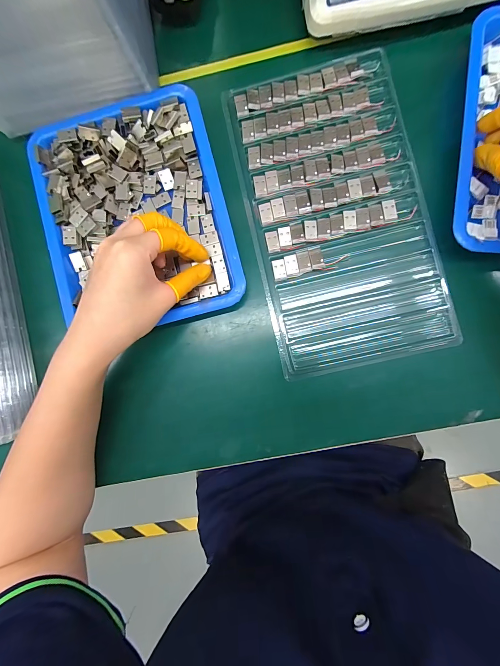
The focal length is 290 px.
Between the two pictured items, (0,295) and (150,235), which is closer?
(150,235)

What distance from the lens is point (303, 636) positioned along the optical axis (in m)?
0.192

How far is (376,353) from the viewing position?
0.280 metres

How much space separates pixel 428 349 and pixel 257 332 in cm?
16.1

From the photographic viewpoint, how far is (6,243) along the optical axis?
0.297m

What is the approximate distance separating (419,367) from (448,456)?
1.026 m

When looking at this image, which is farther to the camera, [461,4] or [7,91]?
[7,91]

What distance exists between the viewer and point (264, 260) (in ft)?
0.920

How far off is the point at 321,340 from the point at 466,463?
1107 millimetres

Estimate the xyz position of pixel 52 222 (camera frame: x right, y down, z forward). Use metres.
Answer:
(-0.189, -0.106, 0.275)

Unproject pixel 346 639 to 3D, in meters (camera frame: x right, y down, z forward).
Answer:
(0.061, 0.192, 0.180)

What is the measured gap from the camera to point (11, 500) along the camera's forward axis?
0.244 meters

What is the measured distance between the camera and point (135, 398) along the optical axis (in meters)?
0.305

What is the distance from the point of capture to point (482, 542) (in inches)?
37.37

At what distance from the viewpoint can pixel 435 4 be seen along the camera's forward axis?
254 millimetres

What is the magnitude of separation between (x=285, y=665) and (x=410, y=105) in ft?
1.495

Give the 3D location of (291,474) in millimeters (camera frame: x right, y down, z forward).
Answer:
(59, 201, 409)

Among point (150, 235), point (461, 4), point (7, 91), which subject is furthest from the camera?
point (7, 91)

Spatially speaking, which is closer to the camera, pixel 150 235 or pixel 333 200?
pixel 150 235

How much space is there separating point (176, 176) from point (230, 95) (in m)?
0.096

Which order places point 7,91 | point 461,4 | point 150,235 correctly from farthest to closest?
point 7,91, point 461,4, point 150,235

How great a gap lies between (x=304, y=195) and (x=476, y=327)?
0.200m

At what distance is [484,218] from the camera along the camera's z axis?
26.2 cm
